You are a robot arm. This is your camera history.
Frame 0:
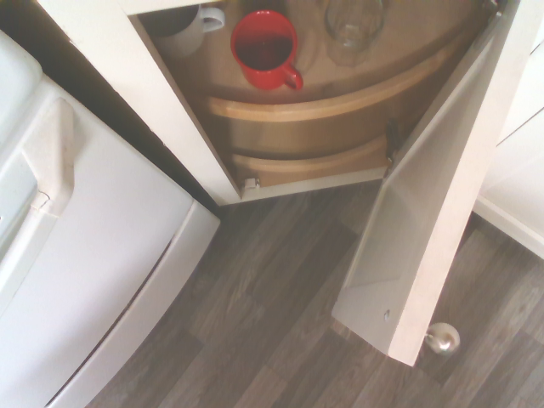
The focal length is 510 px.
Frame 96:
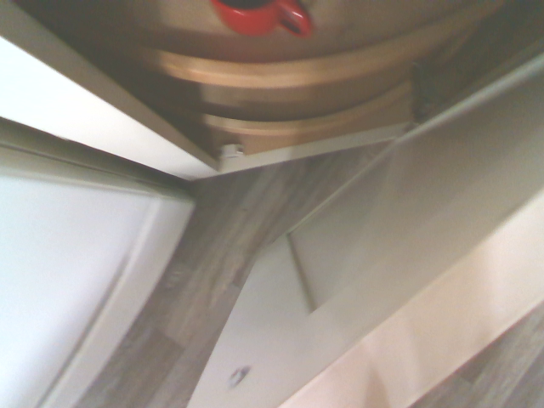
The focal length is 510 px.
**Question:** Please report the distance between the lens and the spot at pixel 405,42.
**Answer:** 45.5 centimetres

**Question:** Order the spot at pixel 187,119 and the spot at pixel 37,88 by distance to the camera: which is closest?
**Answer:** the spot at pixel 37,88

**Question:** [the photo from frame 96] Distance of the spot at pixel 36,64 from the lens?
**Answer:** 22.0 centimetres

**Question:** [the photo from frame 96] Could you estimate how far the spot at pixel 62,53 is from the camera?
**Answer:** 24.6 centimetres

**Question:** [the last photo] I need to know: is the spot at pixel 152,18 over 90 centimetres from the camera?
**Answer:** no

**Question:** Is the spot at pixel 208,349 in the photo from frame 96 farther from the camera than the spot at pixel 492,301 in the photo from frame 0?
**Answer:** no

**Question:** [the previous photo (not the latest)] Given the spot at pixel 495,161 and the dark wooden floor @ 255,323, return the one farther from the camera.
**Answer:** the dark wooden floor @ 255,323

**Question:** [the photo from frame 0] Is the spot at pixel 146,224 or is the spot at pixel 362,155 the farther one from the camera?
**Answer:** the spot at pixel 362,155

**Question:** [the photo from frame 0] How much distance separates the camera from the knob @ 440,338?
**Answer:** 109.2 centimetres

